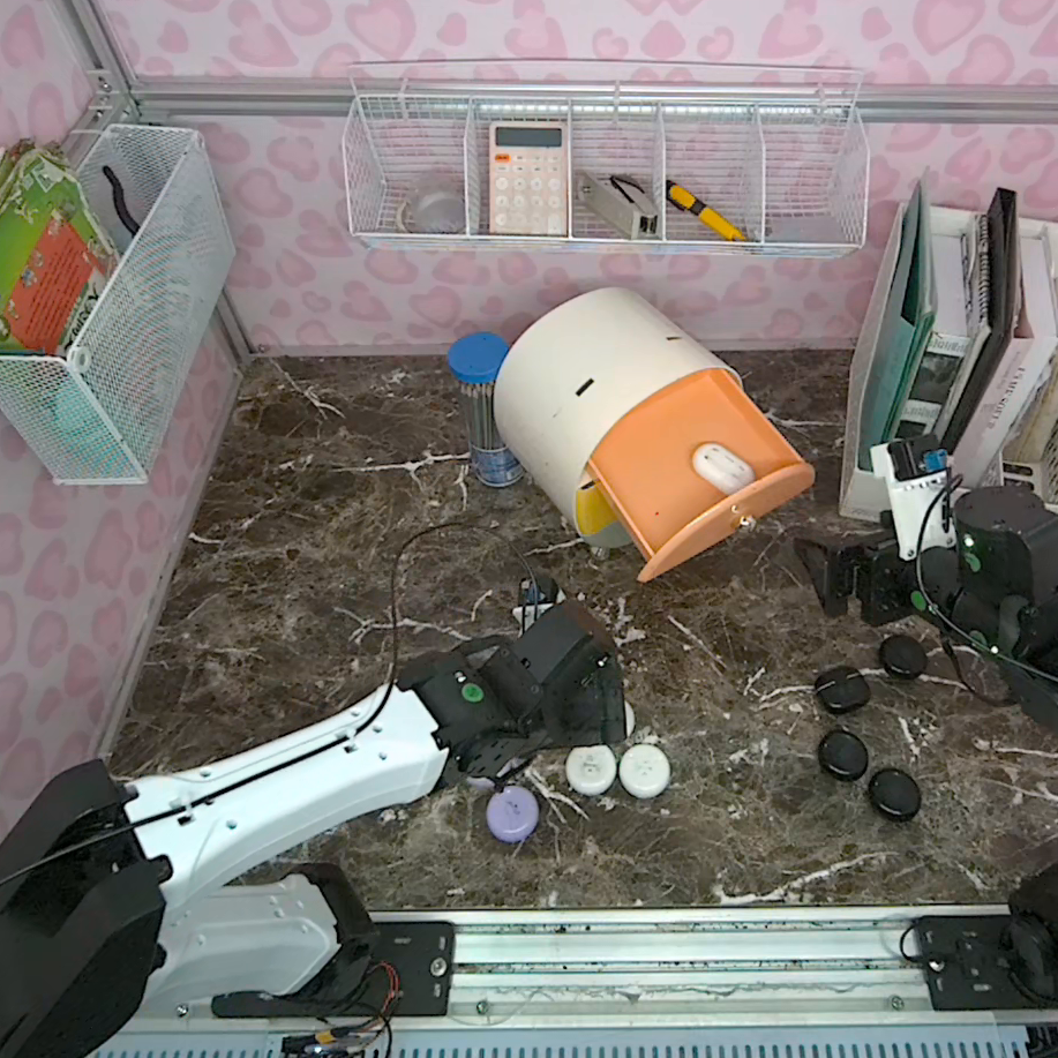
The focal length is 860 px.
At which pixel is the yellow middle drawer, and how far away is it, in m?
(593, 510), 0.874 m
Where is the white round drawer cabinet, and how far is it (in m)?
(572, 365), 0.931 m
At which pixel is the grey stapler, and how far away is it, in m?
(630, 219), 0.912 m
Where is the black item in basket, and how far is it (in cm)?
(115, 186), 89.8 cm
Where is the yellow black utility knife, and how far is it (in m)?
(684, 200), 1.003 m
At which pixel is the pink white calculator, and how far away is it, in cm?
(529, 189), 97.3 cm
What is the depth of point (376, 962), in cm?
74.7
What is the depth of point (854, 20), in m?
0.928
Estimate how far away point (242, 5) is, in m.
0.908
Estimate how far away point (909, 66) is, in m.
0.966
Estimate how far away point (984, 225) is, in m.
0.955
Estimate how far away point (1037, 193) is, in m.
1.084
